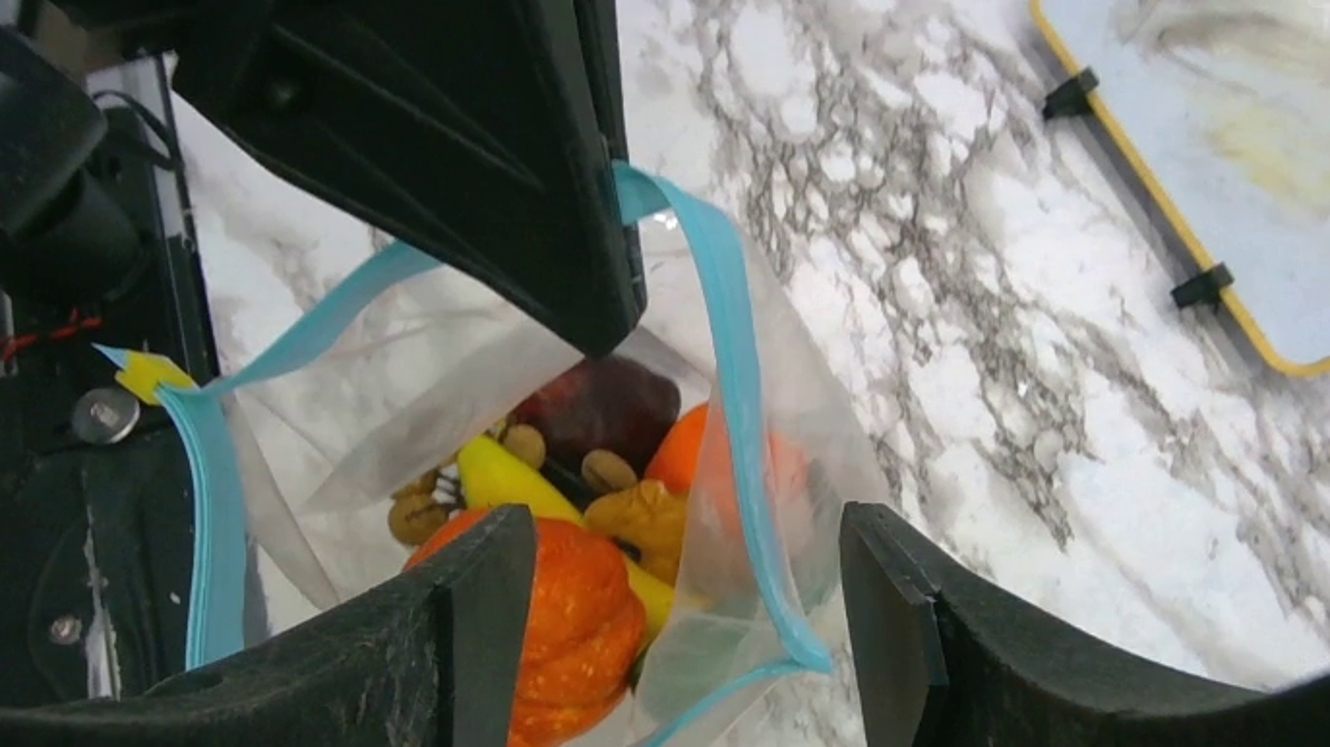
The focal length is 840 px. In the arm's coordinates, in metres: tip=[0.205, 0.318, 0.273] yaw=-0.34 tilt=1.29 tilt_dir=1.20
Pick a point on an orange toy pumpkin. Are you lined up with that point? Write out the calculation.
Orange toy pumpkin: at (581, 635)
Going straight down, the gripper lands at: (660, 631)
Offset right in the picture ≈ -0.023 m
Offset up in the picture ≈ -0.004 m
Picture right, in the arm's axes = (cos(yaw), sin(yaw)) = (cos(-0.34), sin(-0.34)) = (0.943, -0.333)
Picture up, in the arm's axes = (-sin(yaw), cos(yaw)) = (0.333, 0.943)
Move = offset right × picture right + offset up × picture up = -0.023 × (0.943, -0.333) + (-0.004) × (0.333, 0.943) = (-0.023, 0.004) m
New position = tip + move = (0.205, 0.318) + (-0.023, 0.004) = (0.182, 0.322) m
Length of the move = √((-0.023)² + 0.004²) = 0.023 m
Lined up (within 0.02 m)? 0.023 ≥ 0.02, so no
